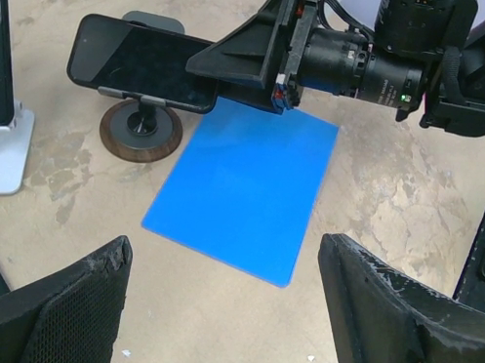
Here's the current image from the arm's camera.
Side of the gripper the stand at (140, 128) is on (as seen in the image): left
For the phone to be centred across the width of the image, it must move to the right.
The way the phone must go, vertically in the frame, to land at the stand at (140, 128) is down.
